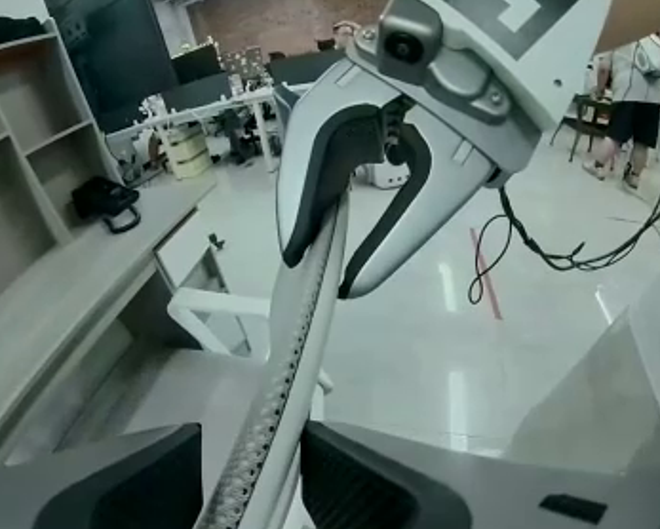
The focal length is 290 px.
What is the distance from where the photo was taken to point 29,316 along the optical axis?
0.371 m

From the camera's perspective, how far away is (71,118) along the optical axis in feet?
1.972

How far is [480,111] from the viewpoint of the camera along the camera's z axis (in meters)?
0.121

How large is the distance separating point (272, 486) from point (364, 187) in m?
2.319

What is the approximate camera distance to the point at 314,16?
13.224 ft

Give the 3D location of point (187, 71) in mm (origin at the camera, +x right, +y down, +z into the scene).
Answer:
(-1280, -1929, 2278)

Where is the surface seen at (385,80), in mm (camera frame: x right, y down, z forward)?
(30, -90, 132)

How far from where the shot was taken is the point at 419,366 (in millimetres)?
1068

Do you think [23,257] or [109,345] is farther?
[109,345]

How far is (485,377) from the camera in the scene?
101.0 cm

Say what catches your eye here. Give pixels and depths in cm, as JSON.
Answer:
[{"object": "desk", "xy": [35, 337], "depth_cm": 33.1}]

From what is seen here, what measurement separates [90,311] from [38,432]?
0.595 m

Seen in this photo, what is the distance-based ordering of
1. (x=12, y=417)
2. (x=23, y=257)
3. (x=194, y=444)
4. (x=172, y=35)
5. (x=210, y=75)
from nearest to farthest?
(x=194, y=444) → (x=12, y=417) → (x=23, y=257) → (x=210, y=75) → (x=172, y=35)

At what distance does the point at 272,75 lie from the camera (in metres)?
2.189

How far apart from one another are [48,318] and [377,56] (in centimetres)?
62.8

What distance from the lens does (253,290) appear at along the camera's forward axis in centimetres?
147.0

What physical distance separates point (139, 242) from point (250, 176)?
2419 millimetres
